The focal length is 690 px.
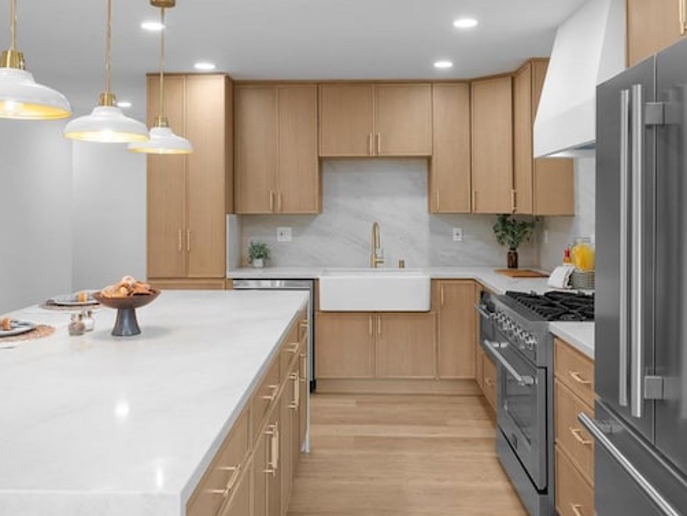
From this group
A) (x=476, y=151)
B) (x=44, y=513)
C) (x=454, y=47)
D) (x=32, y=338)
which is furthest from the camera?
(x=476, y=151)

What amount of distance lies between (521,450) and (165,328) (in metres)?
1.63

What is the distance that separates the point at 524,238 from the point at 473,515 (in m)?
2.93

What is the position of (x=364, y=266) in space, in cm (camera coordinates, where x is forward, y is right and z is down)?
(563, 17, 7)

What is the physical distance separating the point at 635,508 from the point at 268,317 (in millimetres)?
1577

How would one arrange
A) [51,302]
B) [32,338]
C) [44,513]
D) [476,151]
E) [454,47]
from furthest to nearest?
[476,151]
[454,47]
[51,302]
[32,338]
[44,513]

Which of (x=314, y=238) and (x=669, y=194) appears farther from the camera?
(x=314, y=238)

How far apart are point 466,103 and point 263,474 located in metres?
3.86

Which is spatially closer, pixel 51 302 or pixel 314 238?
pixel 51 302

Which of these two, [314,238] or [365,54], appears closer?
[365,54]

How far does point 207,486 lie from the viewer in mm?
1211

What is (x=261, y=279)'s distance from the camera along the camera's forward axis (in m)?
4.95

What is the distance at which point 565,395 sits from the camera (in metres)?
2.54

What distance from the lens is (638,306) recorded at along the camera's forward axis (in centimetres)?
147

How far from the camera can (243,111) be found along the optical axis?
5.26 m

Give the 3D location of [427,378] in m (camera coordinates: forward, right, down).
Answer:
(4.99, 0.61, 0.87)

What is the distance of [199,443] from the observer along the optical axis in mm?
1205

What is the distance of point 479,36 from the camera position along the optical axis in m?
4.07

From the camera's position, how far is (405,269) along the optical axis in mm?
5578

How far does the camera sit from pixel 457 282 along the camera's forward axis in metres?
4.96

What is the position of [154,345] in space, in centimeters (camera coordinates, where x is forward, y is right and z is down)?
(218, -60, 28)

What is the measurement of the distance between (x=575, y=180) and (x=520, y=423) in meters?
2.12

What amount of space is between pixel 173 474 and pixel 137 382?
657 millimetres
